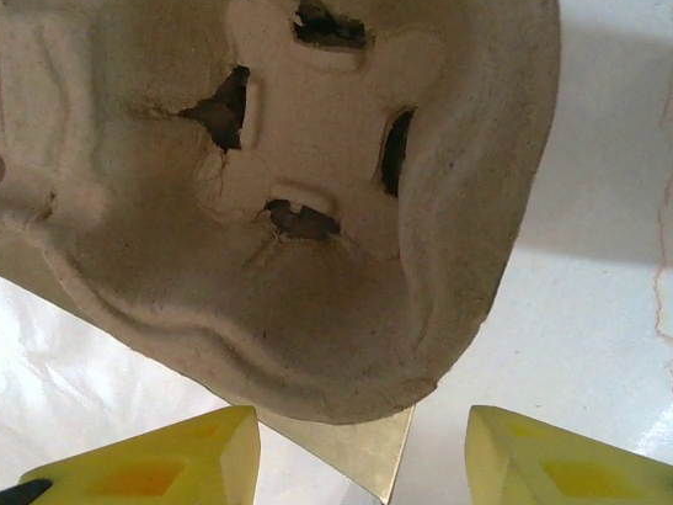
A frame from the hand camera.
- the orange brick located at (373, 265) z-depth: Not found.
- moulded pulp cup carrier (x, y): (299, 173)
